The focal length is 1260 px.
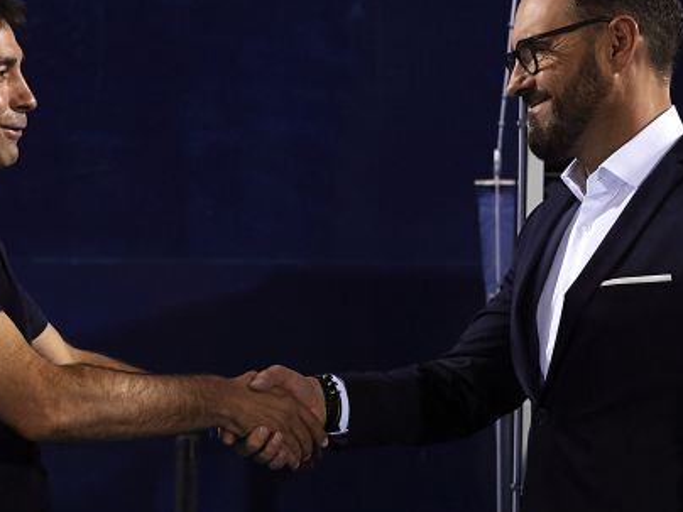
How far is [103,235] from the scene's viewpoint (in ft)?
17.9

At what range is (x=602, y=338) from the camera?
1.82 meters

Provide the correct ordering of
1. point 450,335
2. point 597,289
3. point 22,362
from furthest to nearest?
point 450,335
point 22,362
point 597,289

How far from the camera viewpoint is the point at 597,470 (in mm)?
1828

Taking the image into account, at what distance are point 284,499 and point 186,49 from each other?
198 cm

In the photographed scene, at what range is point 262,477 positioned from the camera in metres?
5.40

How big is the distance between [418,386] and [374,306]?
281 cm

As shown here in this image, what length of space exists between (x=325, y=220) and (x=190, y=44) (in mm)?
952

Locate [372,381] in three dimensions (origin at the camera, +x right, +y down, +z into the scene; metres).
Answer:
(0.07, 0.27, 2.70)

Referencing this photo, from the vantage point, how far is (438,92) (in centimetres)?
544

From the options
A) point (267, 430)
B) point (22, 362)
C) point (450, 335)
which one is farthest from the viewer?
point (450, 335)

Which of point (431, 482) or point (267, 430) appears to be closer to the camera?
point (267, 430)

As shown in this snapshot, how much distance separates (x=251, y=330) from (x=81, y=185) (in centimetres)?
97

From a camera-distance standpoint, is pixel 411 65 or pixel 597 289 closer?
pixel 597 289

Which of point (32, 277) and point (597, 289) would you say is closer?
point (597, 289)

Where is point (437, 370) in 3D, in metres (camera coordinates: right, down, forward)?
(0.20, 0.24, 2.58)

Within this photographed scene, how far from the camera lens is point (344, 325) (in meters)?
5.41

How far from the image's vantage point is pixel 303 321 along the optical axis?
17.8 feet

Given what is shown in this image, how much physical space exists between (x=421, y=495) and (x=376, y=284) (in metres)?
0.93

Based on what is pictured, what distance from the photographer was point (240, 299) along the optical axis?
5.43m

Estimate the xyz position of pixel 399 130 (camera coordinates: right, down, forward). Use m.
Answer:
(0.25, -0.54, 5.45)

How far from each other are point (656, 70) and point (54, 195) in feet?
12.6

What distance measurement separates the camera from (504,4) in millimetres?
5407
